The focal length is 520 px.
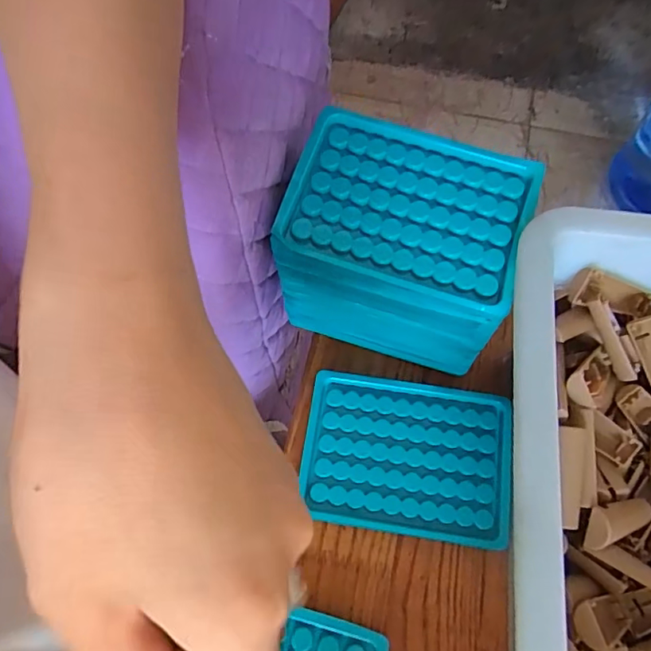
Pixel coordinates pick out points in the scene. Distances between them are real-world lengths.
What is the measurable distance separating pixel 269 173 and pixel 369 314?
10.2cm

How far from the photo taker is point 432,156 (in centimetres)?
29.5

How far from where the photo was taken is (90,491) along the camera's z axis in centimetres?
10.6

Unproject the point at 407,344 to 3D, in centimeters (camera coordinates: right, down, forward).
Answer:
(5.5, 1.3, 34.2)

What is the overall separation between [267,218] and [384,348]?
0.122 m

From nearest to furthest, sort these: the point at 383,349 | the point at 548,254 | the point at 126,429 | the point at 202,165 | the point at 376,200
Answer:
the point at 126,429
the point at 202,165
the point at 548,254
the point at 376,200
the point at 383,349

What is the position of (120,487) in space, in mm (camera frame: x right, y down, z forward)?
(-42, 33, 106)

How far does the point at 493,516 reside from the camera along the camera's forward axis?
32.1 centimetres

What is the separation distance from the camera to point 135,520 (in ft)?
0.352

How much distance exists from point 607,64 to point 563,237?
1075 millimetres

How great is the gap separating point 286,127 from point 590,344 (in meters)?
0.214

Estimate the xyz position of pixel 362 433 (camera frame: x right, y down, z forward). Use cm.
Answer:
(2.5, 7.2, 34.4)

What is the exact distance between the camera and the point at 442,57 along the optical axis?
3.827 feet

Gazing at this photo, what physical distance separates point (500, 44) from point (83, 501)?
50.57 inches

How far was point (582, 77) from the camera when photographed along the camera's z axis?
1103mm

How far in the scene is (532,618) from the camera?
0.202 m

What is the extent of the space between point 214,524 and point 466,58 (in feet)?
4.158

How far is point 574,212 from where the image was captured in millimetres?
272

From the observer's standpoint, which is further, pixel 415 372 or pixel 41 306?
pixel 415 372

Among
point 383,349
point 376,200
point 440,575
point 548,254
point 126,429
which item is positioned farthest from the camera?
point 383,349

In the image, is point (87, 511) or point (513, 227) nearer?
point (87, 511)

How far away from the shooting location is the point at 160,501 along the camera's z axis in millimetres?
108
